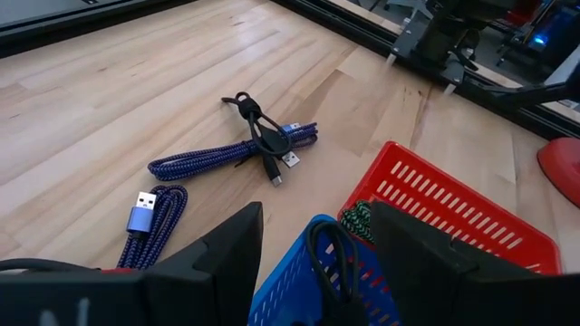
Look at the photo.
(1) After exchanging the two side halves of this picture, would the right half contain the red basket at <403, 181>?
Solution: no
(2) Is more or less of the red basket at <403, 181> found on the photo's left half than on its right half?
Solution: less
